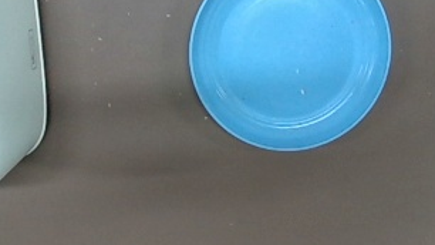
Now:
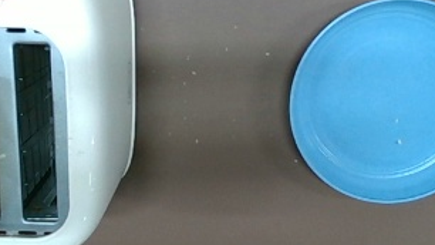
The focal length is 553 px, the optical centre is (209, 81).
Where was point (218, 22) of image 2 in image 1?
out of view
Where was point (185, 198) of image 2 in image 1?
[104, 161]
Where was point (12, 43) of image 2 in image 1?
out of view
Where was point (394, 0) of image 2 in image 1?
out of view
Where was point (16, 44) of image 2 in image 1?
out of view
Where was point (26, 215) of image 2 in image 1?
out of view
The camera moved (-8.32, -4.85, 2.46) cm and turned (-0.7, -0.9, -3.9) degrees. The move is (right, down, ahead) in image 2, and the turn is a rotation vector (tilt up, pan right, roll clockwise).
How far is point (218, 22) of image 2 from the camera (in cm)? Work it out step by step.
Match in image 1: out of view, so can't triangulate
Estimated depth ≈ 52.3 cm
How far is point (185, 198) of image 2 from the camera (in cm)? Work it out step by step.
Match in image 1: (104, 161)
Lens distortion: small
With the camera's turn undone = (104, 161) rotated by (0.7, 0.9, 3.9) degrees = (108, 147)
Shift in x = 108 − 185 = -77 px
Pixels from centre = 108 − 209 = -101 px
Depth = (focal length × move right − pixels from centre × move ahead) / shift = (553 × (-8.32) − (-101) × 2.46) / (-77) = (-4600.96 − (-248.46)) / (-77) = -4352.5 / (-77) = 56.5 cm
